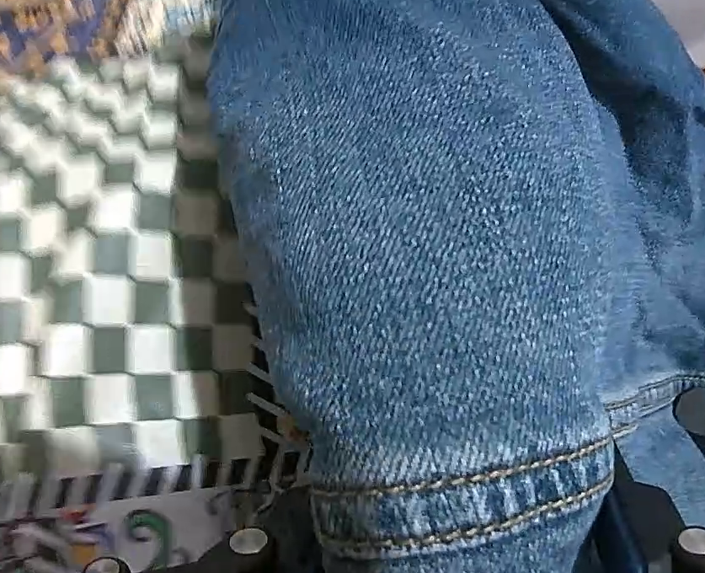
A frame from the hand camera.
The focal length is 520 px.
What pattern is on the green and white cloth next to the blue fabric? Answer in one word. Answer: Checkered
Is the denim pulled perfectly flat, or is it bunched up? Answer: The denim is bunched up and bulging rather than flat.
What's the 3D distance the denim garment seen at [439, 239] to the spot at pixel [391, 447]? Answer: around 1.6 inches
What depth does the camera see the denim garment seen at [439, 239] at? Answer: around 3.8 inches
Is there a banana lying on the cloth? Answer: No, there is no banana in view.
